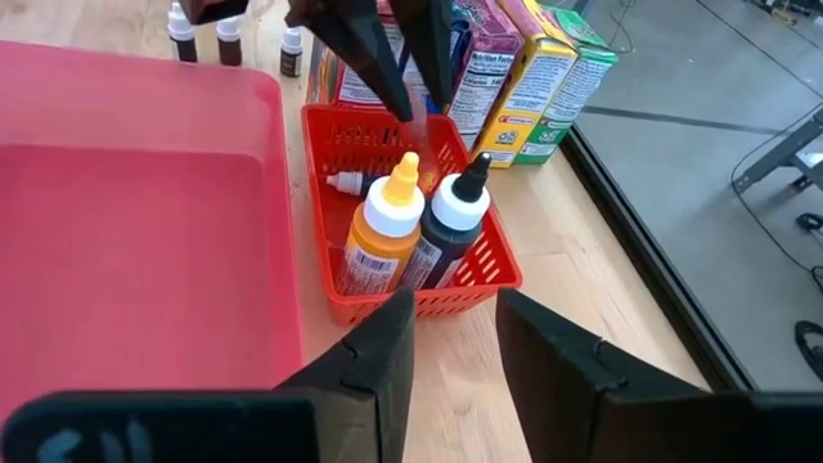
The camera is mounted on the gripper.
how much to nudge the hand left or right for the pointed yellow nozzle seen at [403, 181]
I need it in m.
left 0.016 metres
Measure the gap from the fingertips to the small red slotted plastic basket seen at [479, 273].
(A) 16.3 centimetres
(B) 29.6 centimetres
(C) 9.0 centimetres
(A) 16.3 centimetres
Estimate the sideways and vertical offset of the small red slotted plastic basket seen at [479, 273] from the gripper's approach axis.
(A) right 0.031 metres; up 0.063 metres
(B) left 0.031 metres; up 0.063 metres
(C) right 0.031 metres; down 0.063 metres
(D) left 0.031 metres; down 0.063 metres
(C) right 0.031 metres; down 0.063 metres
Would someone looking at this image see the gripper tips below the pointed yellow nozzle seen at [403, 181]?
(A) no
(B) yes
(B) yes
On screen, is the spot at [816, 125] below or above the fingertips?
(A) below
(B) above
(B) above
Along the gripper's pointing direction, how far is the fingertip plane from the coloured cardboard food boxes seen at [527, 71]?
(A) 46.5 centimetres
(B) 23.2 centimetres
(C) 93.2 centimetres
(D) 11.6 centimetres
(B) 23.2 centimetres
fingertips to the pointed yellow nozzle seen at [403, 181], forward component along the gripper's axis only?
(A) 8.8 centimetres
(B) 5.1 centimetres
(A) 8.8 centimetres
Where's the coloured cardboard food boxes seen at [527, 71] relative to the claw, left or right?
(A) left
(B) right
(B) right
